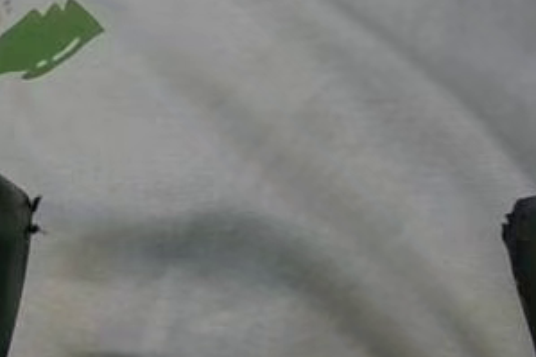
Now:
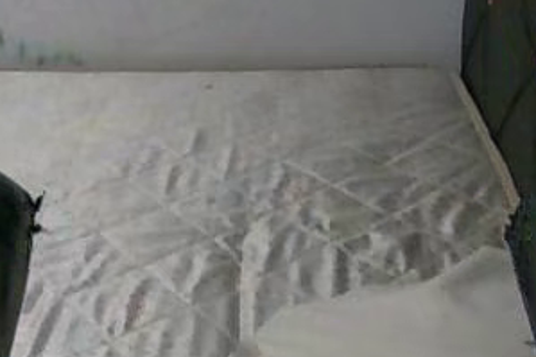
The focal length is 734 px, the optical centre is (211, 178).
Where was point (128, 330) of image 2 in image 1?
out of view
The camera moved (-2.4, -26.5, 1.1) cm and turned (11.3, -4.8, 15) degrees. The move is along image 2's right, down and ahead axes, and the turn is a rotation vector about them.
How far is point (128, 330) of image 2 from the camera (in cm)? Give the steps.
In image 1: out of view, so can't triangulate
Depth ≈ 70.0 cm
